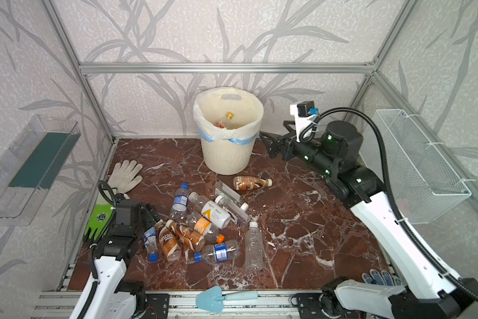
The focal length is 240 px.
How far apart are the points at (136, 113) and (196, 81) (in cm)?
35.0
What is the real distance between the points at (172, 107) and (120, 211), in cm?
66.1
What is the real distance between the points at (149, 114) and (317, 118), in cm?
86.2
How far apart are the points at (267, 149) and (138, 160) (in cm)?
73.3
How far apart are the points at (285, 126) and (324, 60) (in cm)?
49.5
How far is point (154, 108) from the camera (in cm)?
114.4
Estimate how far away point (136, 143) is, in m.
1.224
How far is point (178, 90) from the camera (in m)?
1.078
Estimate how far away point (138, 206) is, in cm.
64.2
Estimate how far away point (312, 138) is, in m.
0.561
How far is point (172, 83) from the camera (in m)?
1.049
